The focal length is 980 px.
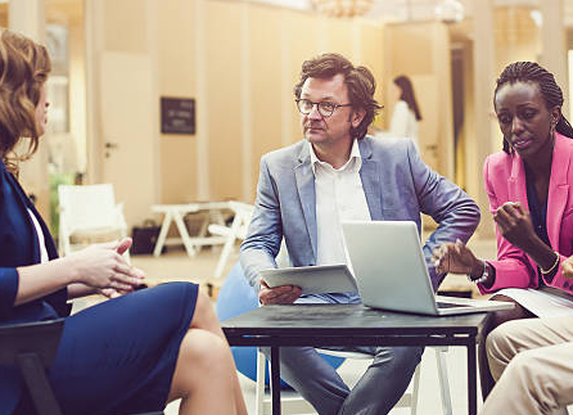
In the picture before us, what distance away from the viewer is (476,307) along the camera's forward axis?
2.49 m

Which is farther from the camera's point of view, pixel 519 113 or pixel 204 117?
pixel 204 117

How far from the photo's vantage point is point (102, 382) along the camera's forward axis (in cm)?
214

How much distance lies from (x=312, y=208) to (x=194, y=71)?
9.87 m

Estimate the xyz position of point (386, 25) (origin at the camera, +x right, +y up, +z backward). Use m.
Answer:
(1.60, 2.94, -15.81)

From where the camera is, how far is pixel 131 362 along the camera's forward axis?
2.17m

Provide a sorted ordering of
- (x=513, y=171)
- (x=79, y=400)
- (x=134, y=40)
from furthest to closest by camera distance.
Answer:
(x=134, y=40) → (x=513, y=171) → (x=79, y=400)

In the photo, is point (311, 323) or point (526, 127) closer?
point (311, 323)

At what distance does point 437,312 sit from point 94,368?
841 millimetres

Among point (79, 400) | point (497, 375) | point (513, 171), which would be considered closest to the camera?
point (79, 400)

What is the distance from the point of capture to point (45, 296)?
2.28 metres

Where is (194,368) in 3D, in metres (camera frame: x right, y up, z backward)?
(-0.21, -0.36, -2.22)

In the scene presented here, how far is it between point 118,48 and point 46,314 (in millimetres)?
9923

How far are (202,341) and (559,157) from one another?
146cm

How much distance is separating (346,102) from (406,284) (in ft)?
3.38

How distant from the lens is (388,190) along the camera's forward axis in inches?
130

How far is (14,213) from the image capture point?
221cm

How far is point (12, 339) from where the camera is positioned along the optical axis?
6.59 feet

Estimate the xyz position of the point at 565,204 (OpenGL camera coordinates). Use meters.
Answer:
(0.88, 0.01, -3.07)

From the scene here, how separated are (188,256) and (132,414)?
9.49m

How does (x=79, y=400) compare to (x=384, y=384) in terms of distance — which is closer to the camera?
(x=79, y=400)

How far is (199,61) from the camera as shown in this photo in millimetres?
12953

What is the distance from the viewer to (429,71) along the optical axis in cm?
1546
